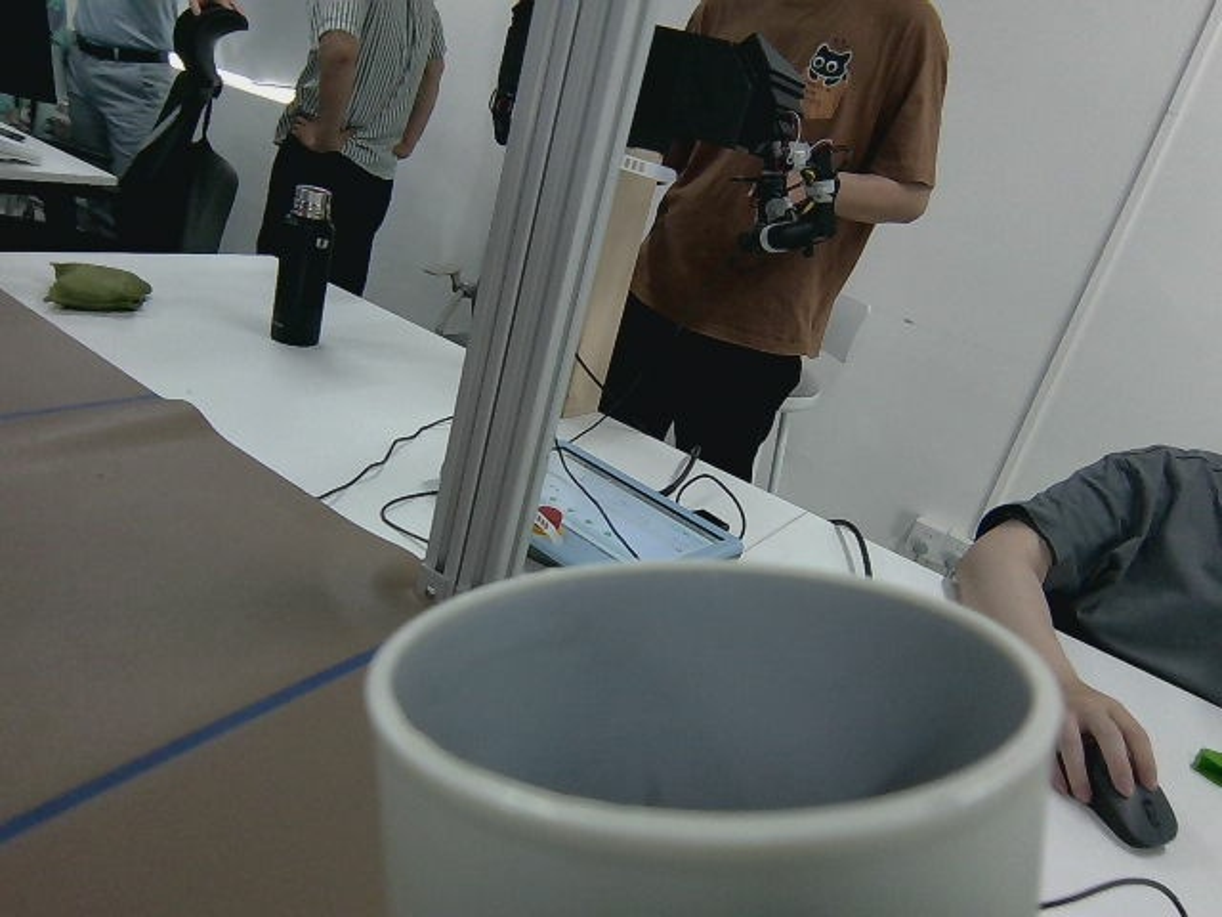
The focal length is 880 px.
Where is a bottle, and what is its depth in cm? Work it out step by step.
Location: (308, 234)
Endpoints: (295, 345), (313, 185)
Size in pixels = √((313 - 295)² + (345 - 185)²) = 161 px
True size ≈ 23.1 cm
Depth = focal length × true size / size in pixels = 880 × 23.1 / 161 = 126.3 cm
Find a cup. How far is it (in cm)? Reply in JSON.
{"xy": [634, 740], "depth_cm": 15.2}
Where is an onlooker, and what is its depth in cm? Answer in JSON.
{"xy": [358, 113], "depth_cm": 223.1}
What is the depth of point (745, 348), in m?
1.583
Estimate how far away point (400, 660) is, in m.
0.124
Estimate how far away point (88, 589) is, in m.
0.533
